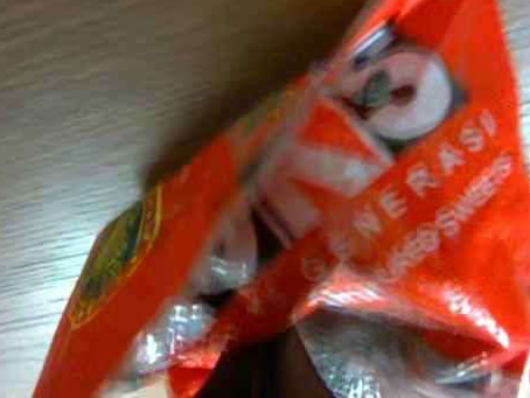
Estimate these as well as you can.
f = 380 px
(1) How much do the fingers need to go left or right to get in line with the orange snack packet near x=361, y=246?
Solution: Something like 1.9 centimetres to the right.
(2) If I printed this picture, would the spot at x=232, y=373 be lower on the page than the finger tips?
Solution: Yes.
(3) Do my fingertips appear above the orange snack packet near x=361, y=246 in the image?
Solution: No.
